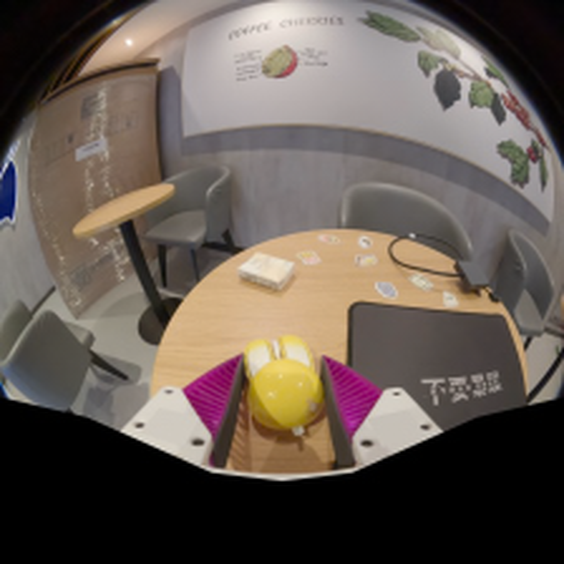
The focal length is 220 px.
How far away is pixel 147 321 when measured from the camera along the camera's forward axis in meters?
1.238

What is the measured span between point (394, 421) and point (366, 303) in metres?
0.205

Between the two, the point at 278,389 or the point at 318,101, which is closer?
the point at 278,389

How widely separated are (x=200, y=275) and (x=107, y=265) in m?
0.860

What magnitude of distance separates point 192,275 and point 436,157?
1.874 metres

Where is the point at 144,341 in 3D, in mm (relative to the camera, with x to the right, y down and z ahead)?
(-844, 367, 1123)

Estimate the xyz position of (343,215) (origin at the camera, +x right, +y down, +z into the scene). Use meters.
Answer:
(0.221, -0.239, 0.753)

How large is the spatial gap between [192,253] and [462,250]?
1.468m

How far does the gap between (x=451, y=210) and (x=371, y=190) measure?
60.5cm

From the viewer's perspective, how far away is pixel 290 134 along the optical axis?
110.1 cm

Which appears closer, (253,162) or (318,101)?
(318,101)

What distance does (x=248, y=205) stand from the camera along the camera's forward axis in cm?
152.2

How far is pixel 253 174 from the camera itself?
136.0cm

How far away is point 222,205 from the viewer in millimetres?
1303

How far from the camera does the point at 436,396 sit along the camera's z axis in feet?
0.502

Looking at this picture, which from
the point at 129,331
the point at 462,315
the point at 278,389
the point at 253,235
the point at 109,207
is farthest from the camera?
the point at 253,235

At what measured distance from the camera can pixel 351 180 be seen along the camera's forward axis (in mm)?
1149

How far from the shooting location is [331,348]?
21.8 centimetres

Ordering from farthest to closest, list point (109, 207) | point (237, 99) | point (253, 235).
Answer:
1. point (253, 235)
2. point (237, 99)
3. point (109, 207)

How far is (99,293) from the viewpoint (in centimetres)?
136.8

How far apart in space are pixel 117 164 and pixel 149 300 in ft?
3.632

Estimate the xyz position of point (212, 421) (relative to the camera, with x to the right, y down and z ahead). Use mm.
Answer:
(-32, 65, 82)

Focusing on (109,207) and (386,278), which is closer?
(386,278)
